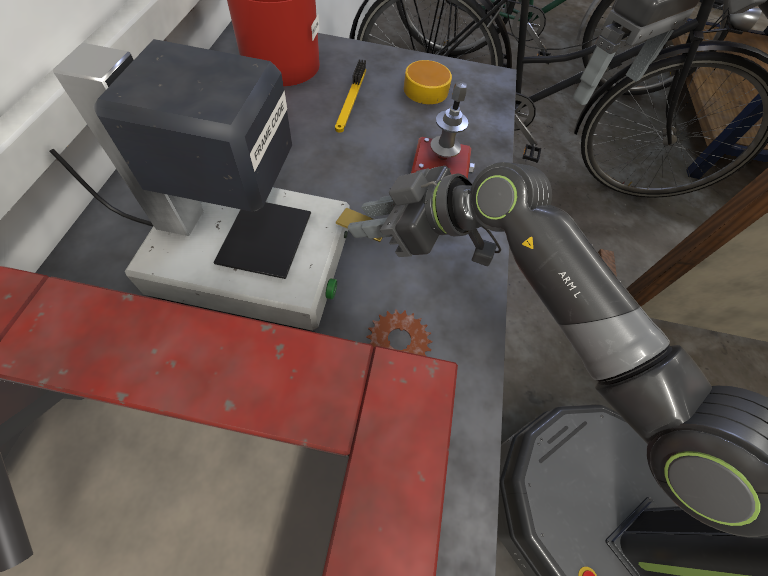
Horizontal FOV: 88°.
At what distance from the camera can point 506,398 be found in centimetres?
145.0

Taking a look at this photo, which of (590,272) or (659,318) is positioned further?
(659,318)

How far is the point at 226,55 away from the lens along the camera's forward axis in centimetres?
39.5

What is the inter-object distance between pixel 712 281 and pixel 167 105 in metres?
1.69

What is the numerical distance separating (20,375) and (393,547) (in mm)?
272

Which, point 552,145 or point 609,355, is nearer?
point 609,355

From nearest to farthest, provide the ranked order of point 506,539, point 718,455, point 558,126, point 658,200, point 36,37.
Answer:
1. point 718,455
2. point 36,37
3. point 506,539
4. point 658,200
5. point 558,126

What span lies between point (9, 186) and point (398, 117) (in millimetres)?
640

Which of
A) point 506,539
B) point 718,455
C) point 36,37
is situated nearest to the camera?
point 718,455

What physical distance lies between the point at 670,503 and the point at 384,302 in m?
1.05

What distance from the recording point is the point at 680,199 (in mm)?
2045

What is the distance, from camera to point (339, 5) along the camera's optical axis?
1846 mm

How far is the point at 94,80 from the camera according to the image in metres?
0.36

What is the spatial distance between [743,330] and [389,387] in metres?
1.94

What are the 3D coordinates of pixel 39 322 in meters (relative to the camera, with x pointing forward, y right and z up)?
(0.292, -0.251, -0.025)

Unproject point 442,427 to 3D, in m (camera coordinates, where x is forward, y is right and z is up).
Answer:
(0.276, 0.040, -0.096)

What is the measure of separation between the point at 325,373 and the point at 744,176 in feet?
9.27

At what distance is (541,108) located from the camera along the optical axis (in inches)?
92.42

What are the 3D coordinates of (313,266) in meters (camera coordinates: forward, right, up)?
(0.550, -0.097, 0.029)

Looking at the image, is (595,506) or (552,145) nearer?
(595,506)

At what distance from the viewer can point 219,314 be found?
0.31 m

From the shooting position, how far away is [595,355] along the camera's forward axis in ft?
1.17

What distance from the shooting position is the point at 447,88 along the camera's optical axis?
0.85m
